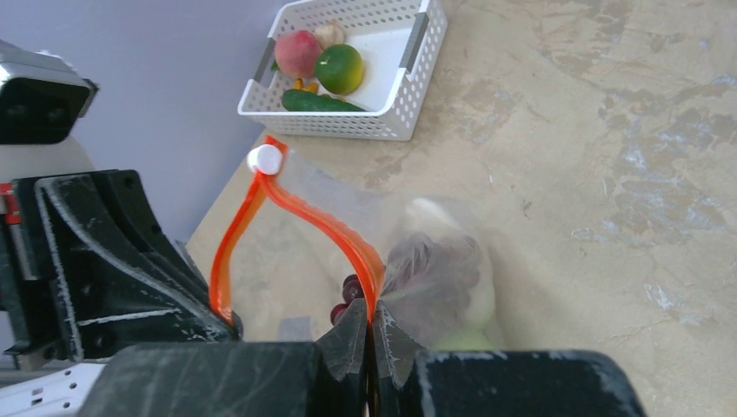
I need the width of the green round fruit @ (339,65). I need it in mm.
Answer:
Around 71mm across.
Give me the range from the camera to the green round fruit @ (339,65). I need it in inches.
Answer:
It's roughly 21.8in from the lens.
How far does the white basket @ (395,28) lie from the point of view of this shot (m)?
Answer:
0.584m from the camera.
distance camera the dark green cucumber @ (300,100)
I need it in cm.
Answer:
Estimated at 55.9cm.
